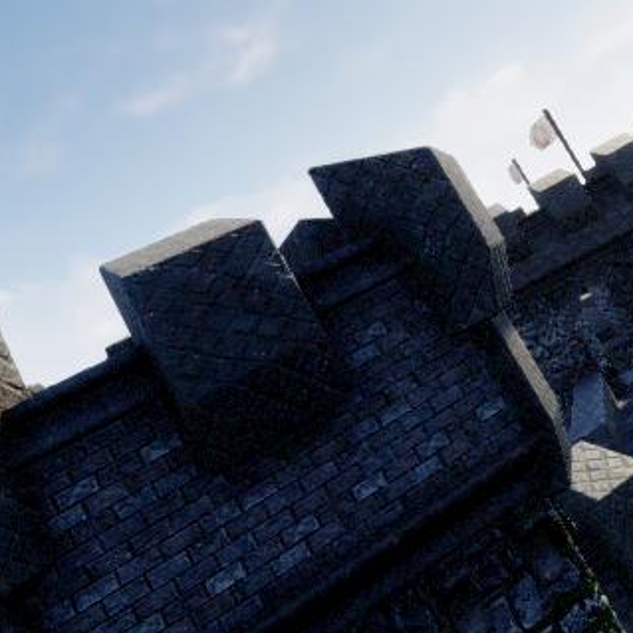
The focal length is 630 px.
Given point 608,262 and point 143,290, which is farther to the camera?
point 608,262

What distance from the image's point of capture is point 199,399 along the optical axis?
5.14 meters

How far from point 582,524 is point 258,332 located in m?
9.64

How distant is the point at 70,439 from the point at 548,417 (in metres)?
4.50

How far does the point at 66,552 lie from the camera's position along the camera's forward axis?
5.07 m

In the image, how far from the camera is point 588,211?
22.8m

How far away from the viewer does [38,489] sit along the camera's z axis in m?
5.10

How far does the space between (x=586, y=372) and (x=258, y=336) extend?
2116cm

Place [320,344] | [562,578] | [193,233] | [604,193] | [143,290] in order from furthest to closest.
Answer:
1. [604,193]
2. [562,578]
3. [193,233]
4. [320,344]
5. [143,290]

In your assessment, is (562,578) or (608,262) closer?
(562,578)

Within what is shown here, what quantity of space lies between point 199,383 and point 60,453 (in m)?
1.30

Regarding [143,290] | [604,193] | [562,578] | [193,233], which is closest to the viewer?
[143,290]

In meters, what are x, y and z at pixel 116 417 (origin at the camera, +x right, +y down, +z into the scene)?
(-1.70, 0.84, 5.33)

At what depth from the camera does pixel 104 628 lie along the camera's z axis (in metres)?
5.04

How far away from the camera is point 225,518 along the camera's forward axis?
5.49 m

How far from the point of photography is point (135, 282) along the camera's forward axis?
5.18m

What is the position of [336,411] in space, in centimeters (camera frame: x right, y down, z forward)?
(17, 87, 600)

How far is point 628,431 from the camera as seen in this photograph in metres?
19.4

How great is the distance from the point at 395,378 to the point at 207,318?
79.3 inches

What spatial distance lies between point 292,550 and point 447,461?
1.70 m

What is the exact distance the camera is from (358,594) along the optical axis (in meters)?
5.83

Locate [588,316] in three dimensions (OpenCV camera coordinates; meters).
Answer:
(15.10, -0.09, 36.61)

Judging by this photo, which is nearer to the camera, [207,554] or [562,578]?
[207,554]
